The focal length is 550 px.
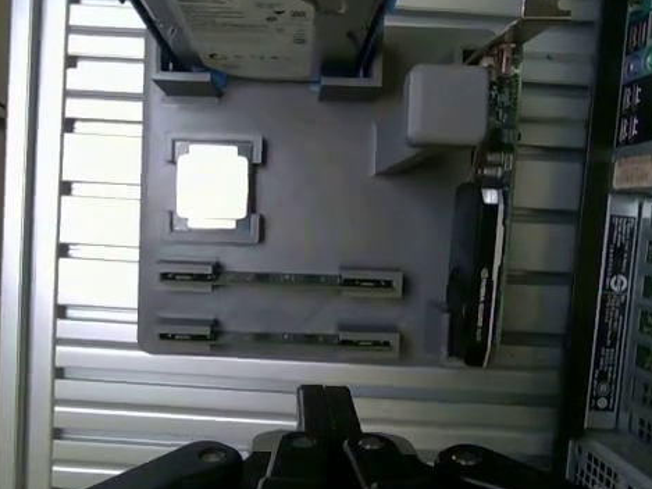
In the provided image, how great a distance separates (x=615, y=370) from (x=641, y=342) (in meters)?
0.025

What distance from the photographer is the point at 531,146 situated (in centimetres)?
35.4

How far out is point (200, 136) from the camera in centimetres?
32.0

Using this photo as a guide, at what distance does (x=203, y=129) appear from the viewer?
0.331 m

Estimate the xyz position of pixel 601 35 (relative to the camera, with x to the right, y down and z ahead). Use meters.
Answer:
(0.161, -0.123, 0.332)

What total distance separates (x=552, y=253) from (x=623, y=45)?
0.421 ft

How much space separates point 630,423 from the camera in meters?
0.334

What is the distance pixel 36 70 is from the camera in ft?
1.100

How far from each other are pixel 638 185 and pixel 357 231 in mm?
155

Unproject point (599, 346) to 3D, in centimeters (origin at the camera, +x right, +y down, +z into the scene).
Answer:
(16.4, 6.2, 34.2)

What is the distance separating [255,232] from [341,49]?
115 mm

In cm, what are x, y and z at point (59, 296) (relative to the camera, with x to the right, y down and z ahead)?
(-17.1, 3.3, 33.8)

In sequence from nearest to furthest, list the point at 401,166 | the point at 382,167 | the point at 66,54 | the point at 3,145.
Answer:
the point at 401,166, the point at 382,167, the point at 66,54, the point at 3,145

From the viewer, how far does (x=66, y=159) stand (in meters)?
0.335

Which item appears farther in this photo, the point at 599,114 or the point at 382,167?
the point at 599,114

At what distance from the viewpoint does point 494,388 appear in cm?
35.7

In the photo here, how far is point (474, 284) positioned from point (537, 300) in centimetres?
10.4

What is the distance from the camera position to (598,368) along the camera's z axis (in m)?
0.342

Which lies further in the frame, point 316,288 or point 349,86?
point 316,288

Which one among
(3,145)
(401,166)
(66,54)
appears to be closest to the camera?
(401,166)

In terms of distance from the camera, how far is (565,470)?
0.354 m

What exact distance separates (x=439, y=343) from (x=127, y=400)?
200mm

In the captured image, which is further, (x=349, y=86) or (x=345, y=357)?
(x=345, y=357)
